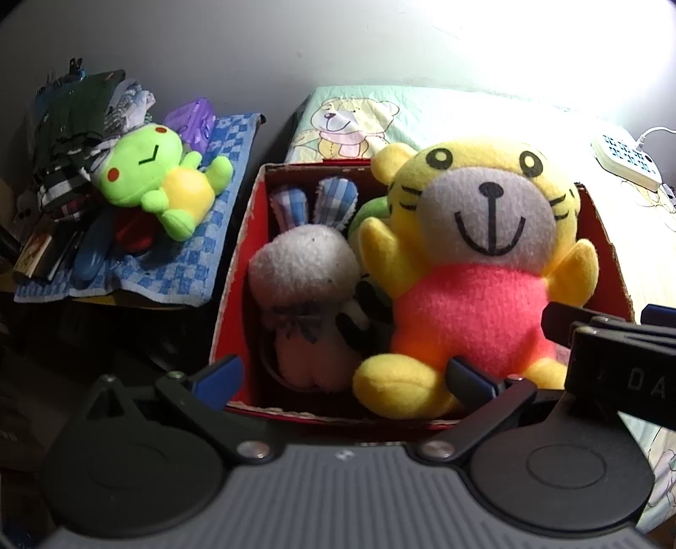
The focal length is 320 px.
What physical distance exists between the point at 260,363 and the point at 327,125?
1.310 feet

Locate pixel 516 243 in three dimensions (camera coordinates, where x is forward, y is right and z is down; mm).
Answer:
(137, 81, -18)

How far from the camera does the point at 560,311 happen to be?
4.51 inches

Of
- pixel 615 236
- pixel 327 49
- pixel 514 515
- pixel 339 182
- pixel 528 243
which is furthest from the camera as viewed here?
pixel 327 49

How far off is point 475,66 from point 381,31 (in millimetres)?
195

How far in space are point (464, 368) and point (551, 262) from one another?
0.257 feet

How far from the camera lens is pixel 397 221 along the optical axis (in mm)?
164

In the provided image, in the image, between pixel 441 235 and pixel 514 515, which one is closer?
pixel 514 515

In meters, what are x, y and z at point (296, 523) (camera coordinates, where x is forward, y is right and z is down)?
(0.038, -0.008, 0.038)

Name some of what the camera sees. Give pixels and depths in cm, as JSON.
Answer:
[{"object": "bunny", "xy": [309, 279], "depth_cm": 19.0}, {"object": "box", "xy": [237, 270], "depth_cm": 19.6}, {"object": "frog", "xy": [165, 182], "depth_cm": 33.6}, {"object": "tiger", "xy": [478, 270], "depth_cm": 14.1}]

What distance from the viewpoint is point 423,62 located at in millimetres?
485

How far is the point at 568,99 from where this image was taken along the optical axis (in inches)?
18.70

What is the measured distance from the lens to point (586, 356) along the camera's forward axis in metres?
0.063

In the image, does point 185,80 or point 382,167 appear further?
point 185,80

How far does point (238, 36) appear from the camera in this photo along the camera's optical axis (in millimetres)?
443

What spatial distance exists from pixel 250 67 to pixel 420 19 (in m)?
0.346

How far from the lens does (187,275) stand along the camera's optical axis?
1.188 feet

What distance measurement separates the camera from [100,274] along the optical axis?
1.225ft
